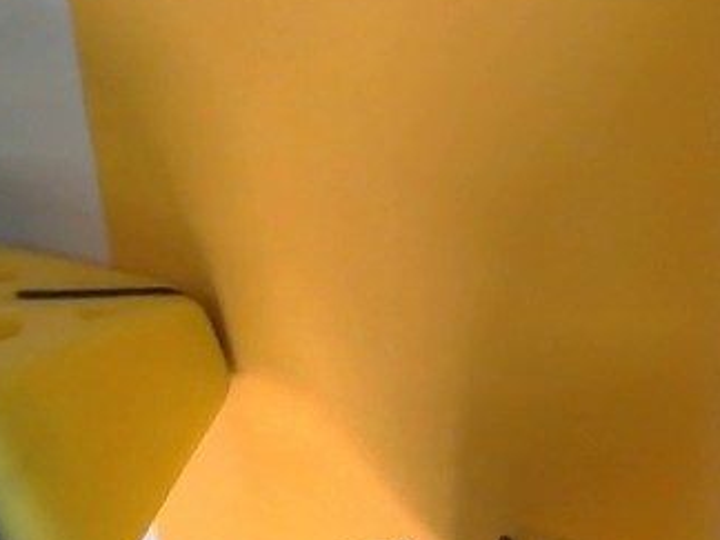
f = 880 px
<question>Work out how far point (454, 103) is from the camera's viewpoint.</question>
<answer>9.1 centimetres</answer>
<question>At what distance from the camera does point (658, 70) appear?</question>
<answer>7.9 centimetres</answer>
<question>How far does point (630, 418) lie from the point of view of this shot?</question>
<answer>9.0 centimetres</answer>
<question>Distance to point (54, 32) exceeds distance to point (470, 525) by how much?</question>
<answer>2.0 centimetres</answer>
